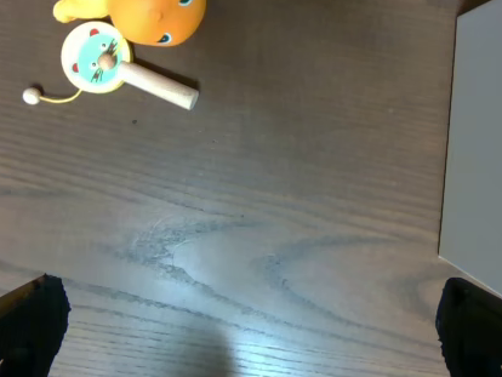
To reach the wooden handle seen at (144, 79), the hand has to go left.
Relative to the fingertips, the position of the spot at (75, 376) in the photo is lower.
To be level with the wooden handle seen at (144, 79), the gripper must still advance 8 inches.
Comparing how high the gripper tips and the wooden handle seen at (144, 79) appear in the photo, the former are lower.
